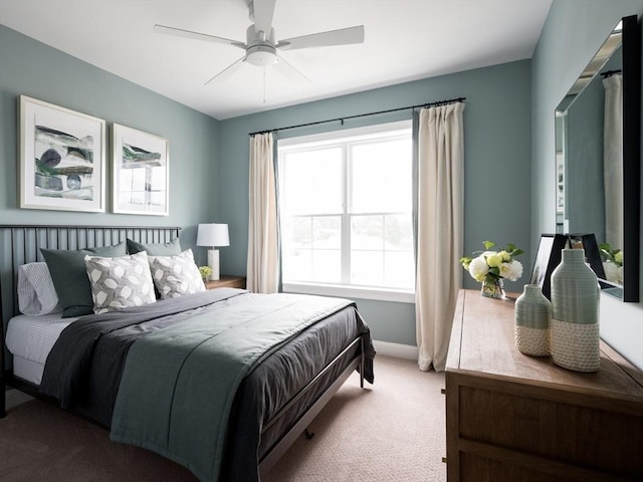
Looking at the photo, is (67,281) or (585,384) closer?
(585,384)

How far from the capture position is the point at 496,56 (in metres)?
2.84

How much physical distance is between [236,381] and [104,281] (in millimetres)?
1542

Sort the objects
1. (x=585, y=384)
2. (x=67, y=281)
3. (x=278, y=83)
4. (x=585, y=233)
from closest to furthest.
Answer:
(x=585, y=384) < (x=585, y=233) < (x=67, y=281) < (x=278, y=83)

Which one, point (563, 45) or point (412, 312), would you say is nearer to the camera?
point (563, 45)

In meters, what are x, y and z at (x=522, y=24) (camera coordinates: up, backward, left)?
(1.60, -2.40, -1.49)

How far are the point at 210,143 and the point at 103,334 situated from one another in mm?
3074

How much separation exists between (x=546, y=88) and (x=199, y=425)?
117 inches

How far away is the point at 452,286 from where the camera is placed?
3082 mm

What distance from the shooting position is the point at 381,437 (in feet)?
6.89

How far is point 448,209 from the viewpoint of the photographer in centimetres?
308

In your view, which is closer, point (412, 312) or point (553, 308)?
point (553, 308)

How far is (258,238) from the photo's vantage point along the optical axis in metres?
4.01

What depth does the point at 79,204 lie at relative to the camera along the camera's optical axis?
284 centimetres

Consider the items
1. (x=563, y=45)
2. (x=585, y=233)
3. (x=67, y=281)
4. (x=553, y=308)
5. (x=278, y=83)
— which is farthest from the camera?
(x=278, y=83)

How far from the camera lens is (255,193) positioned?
4.02 meters

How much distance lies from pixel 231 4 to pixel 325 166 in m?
1.97

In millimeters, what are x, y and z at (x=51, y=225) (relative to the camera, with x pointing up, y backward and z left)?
(127, -2650, 2204)

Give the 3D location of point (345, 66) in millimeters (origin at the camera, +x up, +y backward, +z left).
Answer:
(1612, -3000, -218)

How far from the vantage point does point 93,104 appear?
2.96 meters

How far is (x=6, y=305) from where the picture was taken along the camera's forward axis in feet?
7.93

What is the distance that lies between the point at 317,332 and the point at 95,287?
5.34 feet

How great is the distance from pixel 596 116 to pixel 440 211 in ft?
5.89
